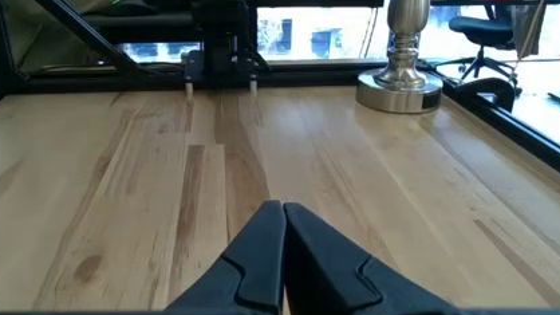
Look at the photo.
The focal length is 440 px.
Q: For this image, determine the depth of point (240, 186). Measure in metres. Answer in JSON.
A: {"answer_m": 0.443}
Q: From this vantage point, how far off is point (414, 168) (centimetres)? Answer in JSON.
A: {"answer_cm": 49.2}
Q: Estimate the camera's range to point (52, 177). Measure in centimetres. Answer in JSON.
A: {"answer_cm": 44.7}
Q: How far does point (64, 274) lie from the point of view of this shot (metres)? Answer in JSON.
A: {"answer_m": 0.319}
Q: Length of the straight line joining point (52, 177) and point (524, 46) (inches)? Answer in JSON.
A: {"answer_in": 124.9}
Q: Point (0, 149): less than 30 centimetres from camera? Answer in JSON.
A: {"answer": false}
